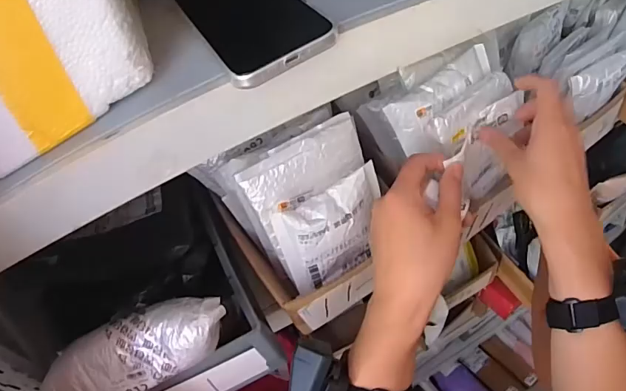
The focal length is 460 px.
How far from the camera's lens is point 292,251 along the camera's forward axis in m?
0.40

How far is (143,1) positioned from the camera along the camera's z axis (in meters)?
0.33

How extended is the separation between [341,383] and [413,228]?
134mm

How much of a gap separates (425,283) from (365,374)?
0.09m

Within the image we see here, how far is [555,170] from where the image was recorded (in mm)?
314

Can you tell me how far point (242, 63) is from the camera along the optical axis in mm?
254

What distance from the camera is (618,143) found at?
664 millimetres

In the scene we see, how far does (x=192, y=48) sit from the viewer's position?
11.18 inches

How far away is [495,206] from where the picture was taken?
445mm

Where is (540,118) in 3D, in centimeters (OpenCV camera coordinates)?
(18.6, -6.2, 33.6)

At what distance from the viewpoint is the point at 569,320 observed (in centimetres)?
29.8

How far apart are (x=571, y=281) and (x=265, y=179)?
0.861ft

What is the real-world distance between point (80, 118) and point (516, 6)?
0.33 m

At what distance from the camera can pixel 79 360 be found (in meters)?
0.34

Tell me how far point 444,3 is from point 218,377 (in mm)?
378

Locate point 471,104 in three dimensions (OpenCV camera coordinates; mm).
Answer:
(144, -83, 393)

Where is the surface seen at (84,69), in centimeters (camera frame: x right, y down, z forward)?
(-13.8, -6.9, 23.8)
